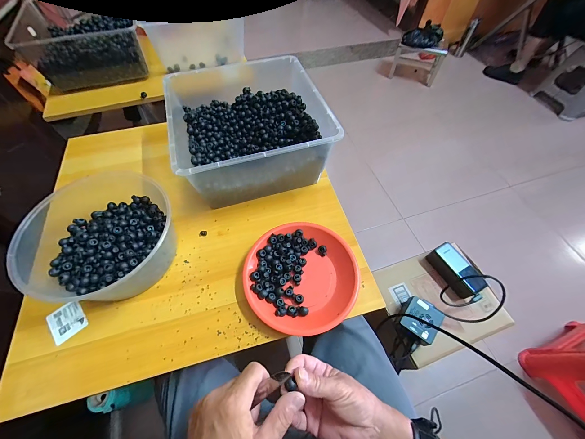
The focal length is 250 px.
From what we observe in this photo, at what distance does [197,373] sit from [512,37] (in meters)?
2.10

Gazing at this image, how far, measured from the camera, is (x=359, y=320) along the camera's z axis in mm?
530

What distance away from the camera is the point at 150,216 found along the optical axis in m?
0.48

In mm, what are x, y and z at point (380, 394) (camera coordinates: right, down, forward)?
(158, 312, 448)

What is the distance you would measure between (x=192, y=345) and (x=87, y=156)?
0.50 m

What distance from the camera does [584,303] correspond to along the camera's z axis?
101.7cm

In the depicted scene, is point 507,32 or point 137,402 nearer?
point 137,402

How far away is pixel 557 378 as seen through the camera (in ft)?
2.27

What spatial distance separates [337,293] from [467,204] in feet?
3.76

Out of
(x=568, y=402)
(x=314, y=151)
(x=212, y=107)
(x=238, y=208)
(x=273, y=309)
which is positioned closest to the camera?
(x=273, y=309)

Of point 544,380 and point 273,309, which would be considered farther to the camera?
point 544,380

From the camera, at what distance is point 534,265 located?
1.10 m

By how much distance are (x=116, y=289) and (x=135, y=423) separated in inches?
24.50

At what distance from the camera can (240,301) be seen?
432mm

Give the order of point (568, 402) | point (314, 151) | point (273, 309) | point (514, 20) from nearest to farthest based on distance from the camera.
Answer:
point (273, 309) → point (314, 151) → point (568, 402) → point (514, 20)

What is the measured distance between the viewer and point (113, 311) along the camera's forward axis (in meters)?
0.43

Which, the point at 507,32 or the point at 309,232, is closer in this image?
the point at 309,232

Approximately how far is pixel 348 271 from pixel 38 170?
2.563 feet

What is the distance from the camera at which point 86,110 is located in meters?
0.68

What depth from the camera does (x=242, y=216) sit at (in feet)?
1.70

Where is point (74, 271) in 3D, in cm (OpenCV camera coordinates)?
(-35.8, 8.6, 41.2)

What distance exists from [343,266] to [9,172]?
0.73 m

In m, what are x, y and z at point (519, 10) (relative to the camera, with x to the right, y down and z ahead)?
(1.197, -1.104, 1.323)
